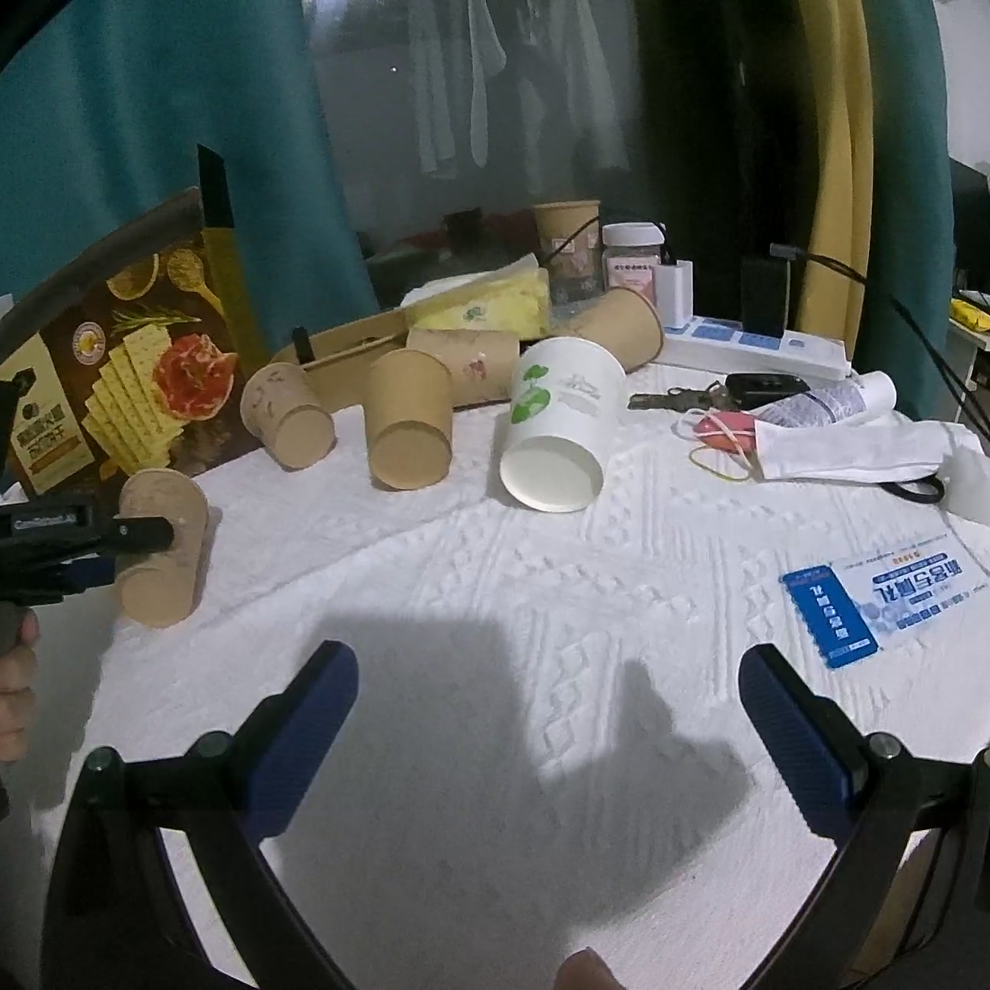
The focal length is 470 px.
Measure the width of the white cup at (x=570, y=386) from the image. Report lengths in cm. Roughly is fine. 5
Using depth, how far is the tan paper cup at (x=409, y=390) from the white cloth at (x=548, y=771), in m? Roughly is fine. 0.23
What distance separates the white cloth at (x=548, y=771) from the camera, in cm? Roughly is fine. 15
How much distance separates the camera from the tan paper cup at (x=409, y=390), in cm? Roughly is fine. 28
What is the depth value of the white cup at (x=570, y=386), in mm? 238
